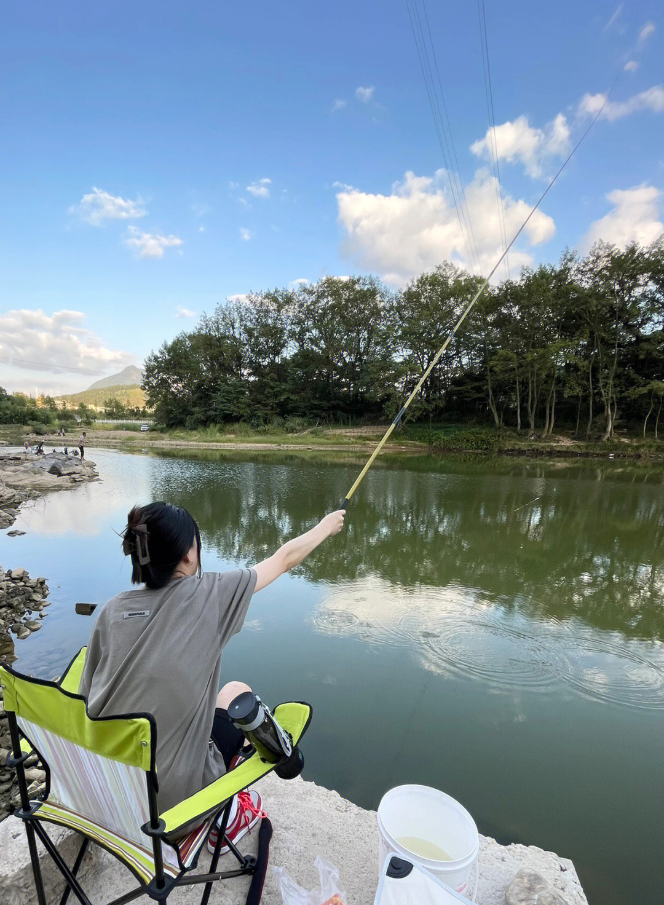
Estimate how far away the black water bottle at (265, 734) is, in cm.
126.8
